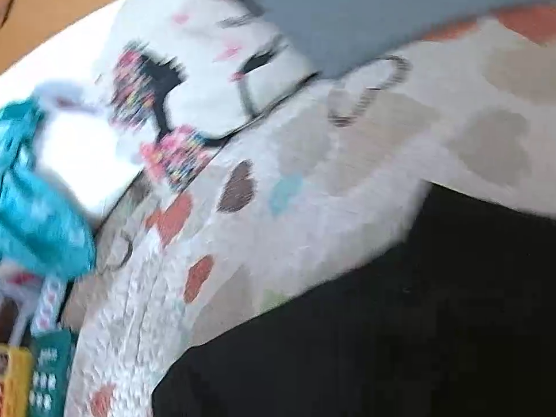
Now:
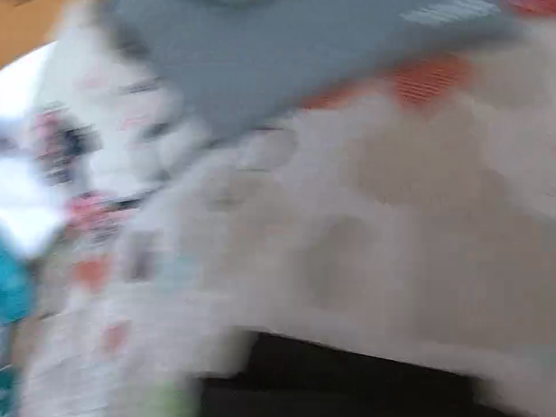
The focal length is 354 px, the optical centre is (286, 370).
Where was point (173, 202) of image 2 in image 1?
[268, 134]
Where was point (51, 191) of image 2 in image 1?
[123, 134]
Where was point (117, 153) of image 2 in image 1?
[203, 89]
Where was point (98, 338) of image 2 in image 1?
[175, 278]
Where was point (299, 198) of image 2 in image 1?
[438, 100]
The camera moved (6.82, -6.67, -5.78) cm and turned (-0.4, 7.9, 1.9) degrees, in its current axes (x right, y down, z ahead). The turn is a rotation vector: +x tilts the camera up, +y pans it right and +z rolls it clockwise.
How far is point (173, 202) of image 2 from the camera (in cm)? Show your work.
In image 1: (268, 134)
Lens distortion: too large to triangulate
Depth ≈ 39.3 cm
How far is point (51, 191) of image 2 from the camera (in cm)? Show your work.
In image 1: (123, 134)
Lens distortion: too large to triangulate
Depth ≈ 43.6 cm
